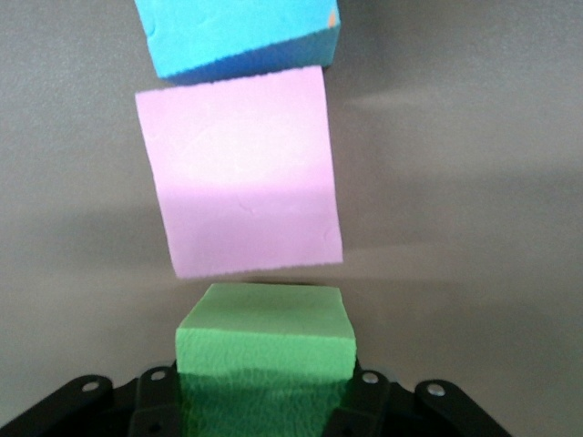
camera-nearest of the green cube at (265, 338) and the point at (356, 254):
The green cube at (265, 338)
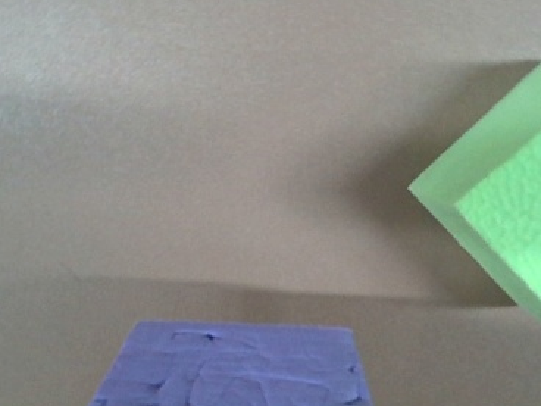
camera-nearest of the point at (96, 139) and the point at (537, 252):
The point at (537, 252)
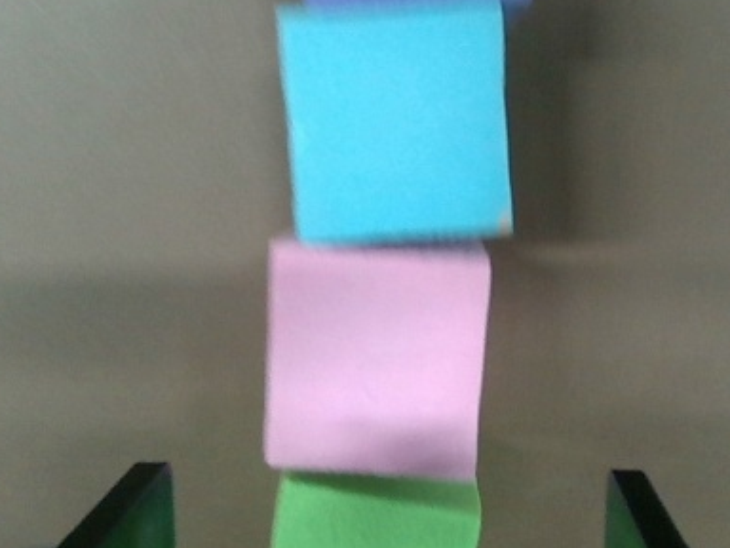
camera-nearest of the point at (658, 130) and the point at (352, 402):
The point at (352, 402)
